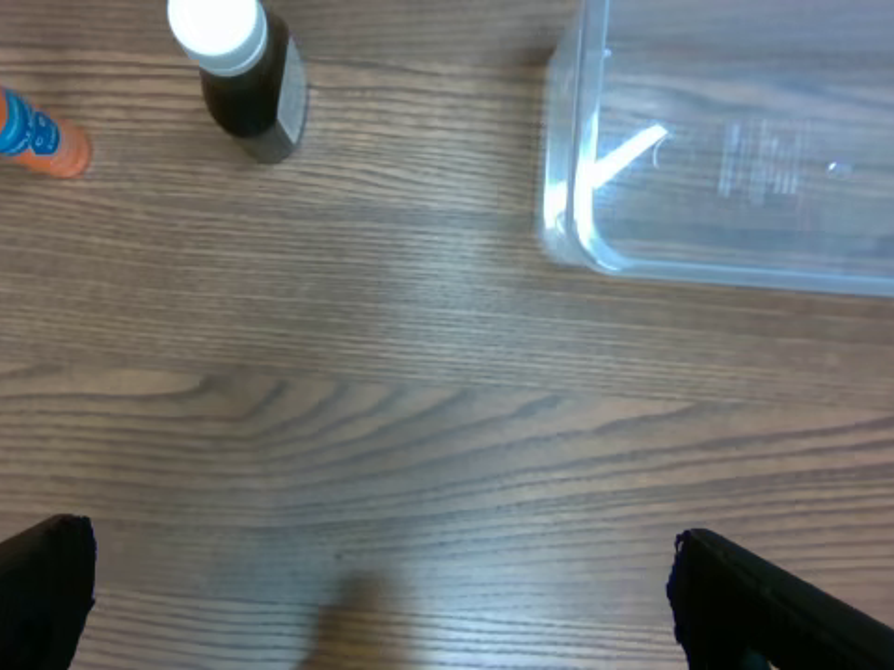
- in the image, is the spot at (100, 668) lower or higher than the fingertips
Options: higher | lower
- lower
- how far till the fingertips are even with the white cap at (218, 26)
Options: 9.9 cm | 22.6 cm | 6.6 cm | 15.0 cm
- 15.0 cm
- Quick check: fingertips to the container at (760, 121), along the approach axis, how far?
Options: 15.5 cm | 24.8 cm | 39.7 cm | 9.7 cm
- 24.8 cm
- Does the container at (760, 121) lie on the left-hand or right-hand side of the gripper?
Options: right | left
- right
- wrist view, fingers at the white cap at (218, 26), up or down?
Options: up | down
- up
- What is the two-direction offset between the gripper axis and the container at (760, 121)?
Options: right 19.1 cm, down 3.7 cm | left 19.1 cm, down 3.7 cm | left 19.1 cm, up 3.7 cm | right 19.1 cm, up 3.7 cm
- right 19.1 cm, up 3.7 cm
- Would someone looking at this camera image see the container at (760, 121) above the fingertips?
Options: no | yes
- yes
